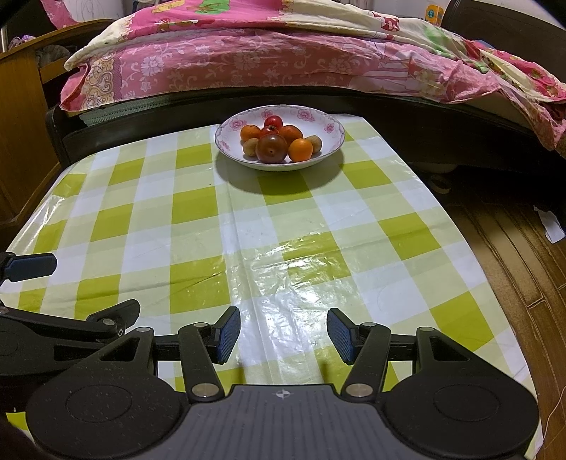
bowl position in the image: x=329, y=141
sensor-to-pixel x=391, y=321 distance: 20.4 cm
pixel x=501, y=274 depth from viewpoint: 55.3 cm
